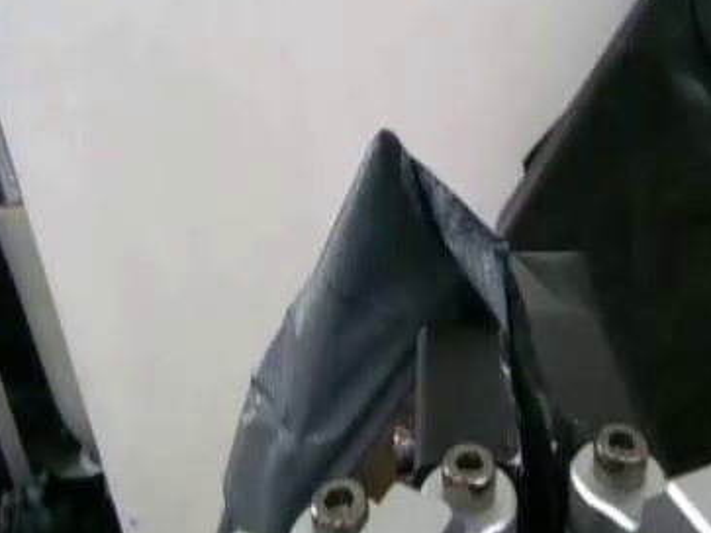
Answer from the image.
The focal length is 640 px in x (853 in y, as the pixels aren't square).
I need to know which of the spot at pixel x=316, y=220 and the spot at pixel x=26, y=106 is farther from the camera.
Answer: The spot at pixel x=26, y=106
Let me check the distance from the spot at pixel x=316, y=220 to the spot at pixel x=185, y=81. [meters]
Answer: Roughly 0.155 metres
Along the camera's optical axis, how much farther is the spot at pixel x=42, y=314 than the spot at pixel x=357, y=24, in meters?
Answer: Roughly 0.665 metres
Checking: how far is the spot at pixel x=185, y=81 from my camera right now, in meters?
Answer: Roughly 0.578 metres
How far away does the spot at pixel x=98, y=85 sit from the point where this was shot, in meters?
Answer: Roughly 0.645 metres
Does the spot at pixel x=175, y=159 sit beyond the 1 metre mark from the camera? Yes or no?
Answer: No
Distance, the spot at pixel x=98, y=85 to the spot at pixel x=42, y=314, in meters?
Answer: Roughly 0.591 metres
